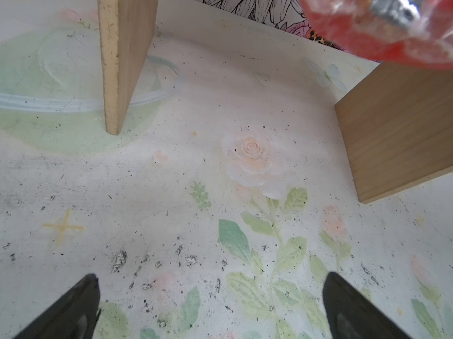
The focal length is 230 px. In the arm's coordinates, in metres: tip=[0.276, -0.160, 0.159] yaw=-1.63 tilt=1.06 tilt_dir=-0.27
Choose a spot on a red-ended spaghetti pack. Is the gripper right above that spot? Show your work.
Red-ended spaghetti pack: pixel (418, 14)
Going straight down, the gripper lands at: (156, 301)
Error right in the picture ≈ 0.043 m
Error up in the picture ≈ 0.071 m
Picture right, in the arm's axes = (cos(yaw), sin(yaw)) = (cos(-1.63), sin(-1.63)) = (-0.059, -0.998)
Picture up, in the arm's axes = (-sin(yaw), cos(yaw)) = (0.998, -0.059)
Move = error right × picture right + error up × picture up = 0.043 × (-0.059, -0.998) + 0.071 × (0.998, -0.059) = (0.068, -0.047) m
New position = tip + move = (0.276, -0.160) + (0.068, -0.047) = (0.344, -0.207) m
Distance to move = √(0.068² + (-0.047)²) = 0.083 m
Lined up (within 0.02 m)? 0.083 ≥ 0.02, so no
